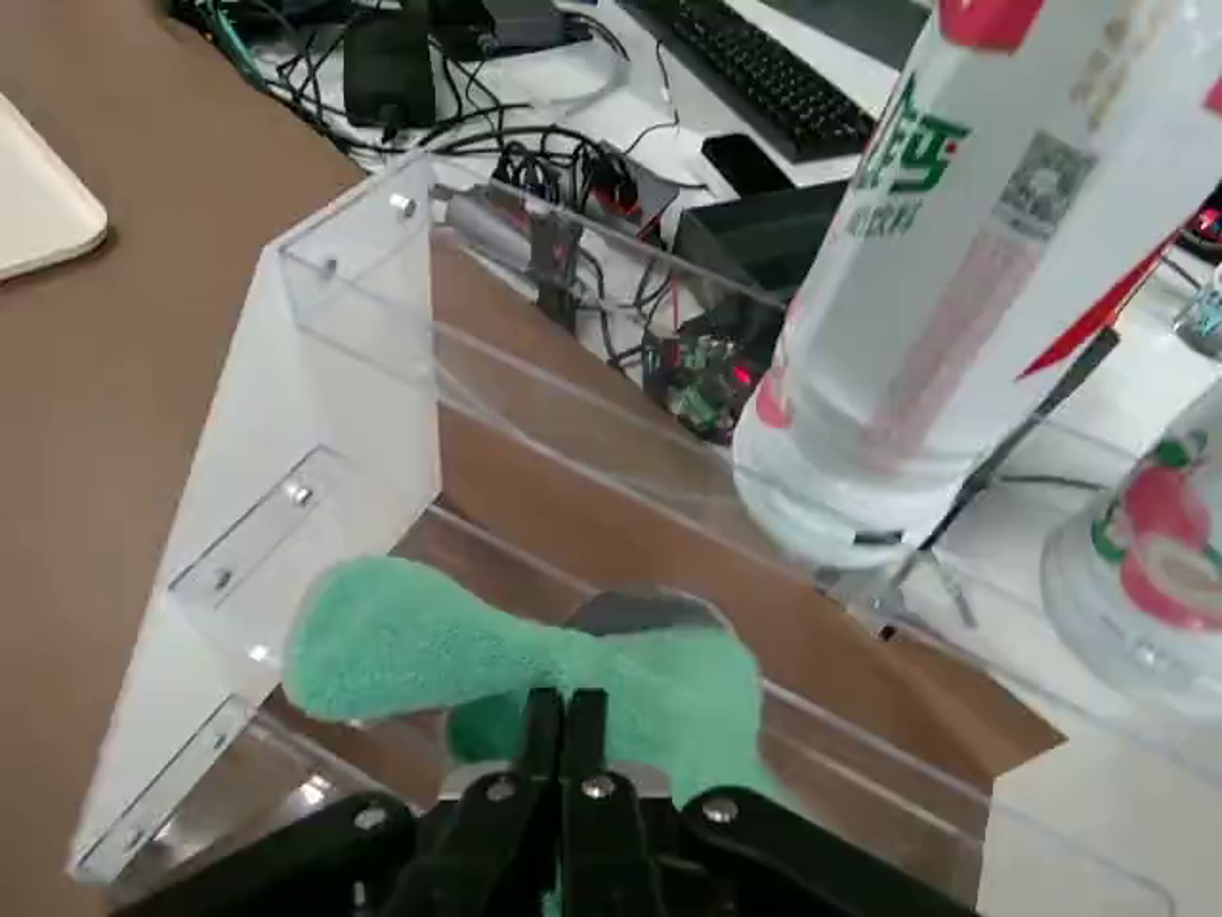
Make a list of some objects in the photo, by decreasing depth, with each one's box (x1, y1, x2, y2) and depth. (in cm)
black keyboard: [621, 0, 874, 162], 79.1 cm
black power adapter: [344, 4, 437, 134], 69.0 cm
black smartphone: [703, 134, 794, 197], 69.0 cm
black box: [674, 181, 848, 365], 56.2 cm
white tray: [0, 96, 107, 281], 52.7 cm
clear acrylic rack: [76, 155, 1222, 917], 22.3 cm
large plastic bottle: [733, 0, 1222, 567], 12.5 cm

